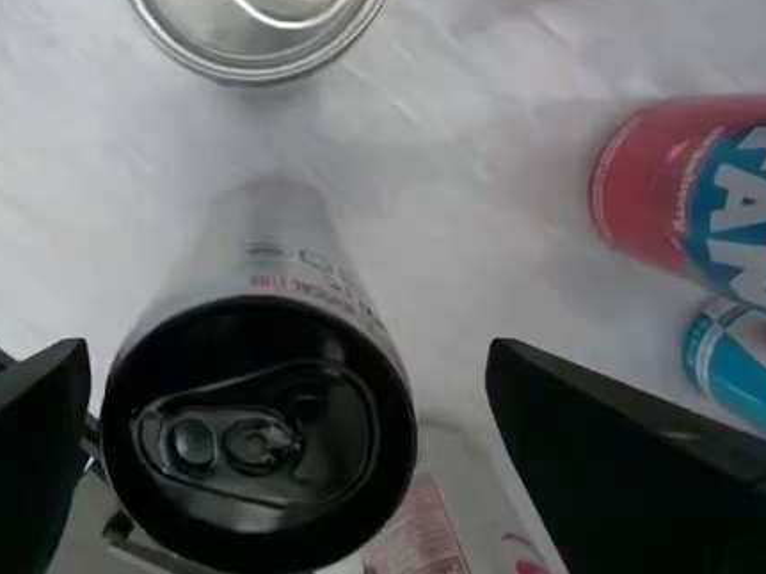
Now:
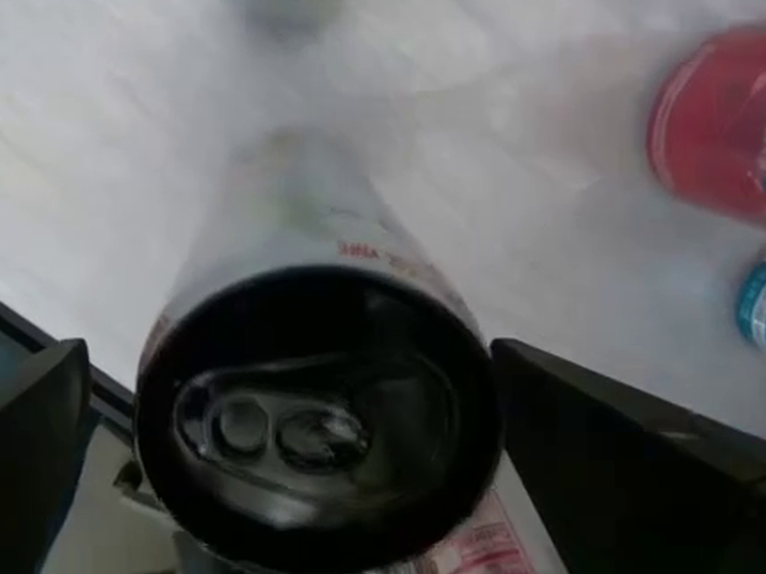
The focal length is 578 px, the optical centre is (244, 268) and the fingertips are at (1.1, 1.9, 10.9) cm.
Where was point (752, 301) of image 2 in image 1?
[695, 348]
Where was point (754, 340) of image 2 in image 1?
[700, 386]
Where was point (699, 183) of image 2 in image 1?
[631, 239]
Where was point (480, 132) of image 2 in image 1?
[441, 187]
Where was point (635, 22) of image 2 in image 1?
[577, 92]
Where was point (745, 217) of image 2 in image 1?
[676, 272]
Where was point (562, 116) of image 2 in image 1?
[514, 174]
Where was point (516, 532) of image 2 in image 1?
[468, 564]
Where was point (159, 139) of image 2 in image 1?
[142, 193]
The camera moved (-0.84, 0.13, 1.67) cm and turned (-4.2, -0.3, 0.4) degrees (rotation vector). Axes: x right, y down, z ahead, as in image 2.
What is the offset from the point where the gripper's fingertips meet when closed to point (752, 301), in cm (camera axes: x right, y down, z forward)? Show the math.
In image 1: (695, 348)
Lens distortion: small
Corrected for the turn = (695, 348) rotated by (4.2, 0.3, -0.4) degrees = (697, 302)
Disparity in x = 697 − 752 = -55 px
Pixels from centre = 697 − 244 = 453 px
Depth = (focal length × move right − pixels from centre × move ahead) / disparity = (578 × (-0.84) − 453 × 1.67) / (-55) = (-485.52 − 756.51) / (-55) = -1242.03 / (-55) = 22.6 cm
Right of the camera ≈ 20.2 cm
Down from the camera ≈ 1.3 cm
Offset = (right, down, depth) − fingertips = (20.2, 1.3, 22.6) − (1.1, 1.9, 10.9) = (19.1, -0.6, 11.7) cm
If I closed now, would that point be between the fingertips? no
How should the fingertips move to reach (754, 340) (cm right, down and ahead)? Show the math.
In image 1: (700, 386)
Lens distortion: small
Corrected for the turn = (700, 386) rotated by (4.2, 0.3, -0.4) degrees = (700, 340)
Disparity in x = 700 − 754 = -54 px
Pixels from centre = 700 − 244 = 456 px
Depth = (focal length × move right − pixels from centre × move ahead) / disparity = (578 × (-0.84) − 456 × 1.67) / (-54) = (-485.52 − 761.52) / (-54) = -1247.04 / (-54) = 23.1 cm
Right of the camera ≈ 20.7 cm
Down from the camera ≈ 2.9 cm
Offset = (right, down, depth) − fingertips = (20.7, 2.9, 23.1) − (1.1, 1.9, 10.9) = (19.6, 1.0, 12.2) cm
If I closed now, would that point be between the fingertips? no
